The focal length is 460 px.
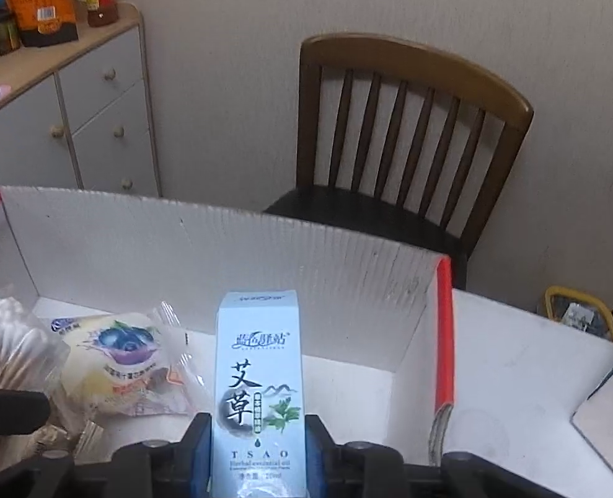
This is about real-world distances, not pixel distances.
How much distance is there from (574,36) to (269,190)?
792mm

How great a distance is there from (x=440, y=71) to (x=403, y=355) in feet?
2.22

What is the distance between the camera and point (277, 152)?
3.476 feet

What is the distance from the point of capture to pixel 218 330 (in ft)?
0.48

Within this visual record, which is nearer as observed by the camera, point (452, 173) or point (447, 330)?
point (447, 330)

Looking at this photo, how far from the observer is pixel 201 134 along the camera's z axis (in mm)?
1065

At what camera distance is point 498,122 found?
809 mm

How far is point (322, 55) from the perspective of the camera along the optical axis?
0.84 metres

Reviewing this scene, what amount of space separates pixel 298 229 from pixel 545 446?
0.23 metres

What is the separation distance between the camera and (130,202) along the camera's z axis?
0.24m

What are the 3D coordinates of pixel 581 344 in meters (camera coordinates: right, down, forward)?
(0.238, 0.072, 0.340)

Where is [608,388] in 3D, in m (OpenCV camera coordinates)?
(0.205, 0.083, 0.250)

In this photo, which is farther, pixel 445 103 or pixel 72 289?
pixel 445 103

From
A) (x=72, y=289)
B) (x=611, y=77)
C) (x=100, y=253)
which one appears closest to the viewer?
(x=100, y=253)

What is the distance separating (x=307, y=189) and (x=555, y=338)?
754 mm

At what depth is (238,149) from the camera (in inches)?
42.39

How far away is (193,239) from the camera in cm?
25.4

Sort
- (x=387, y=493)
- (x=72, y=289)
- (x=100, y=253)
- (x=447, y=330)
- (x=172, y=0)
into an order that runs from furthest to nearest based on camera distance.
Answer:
(x=172, y=0) > (x=72, y=289) > (x=100, y=253) > (x=447, y=330) > (x=387, y=493)

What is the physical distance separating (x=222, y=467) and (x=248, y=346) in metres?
0.04

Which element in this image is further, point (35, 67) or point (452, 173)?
point (452, 173)

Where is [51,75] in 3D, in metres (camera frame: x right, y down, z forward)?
(-0.409, -0.304, 0.644)

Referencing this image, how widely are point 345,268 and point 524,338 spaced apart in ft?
0.62

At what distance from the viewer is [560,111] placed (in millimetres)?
822
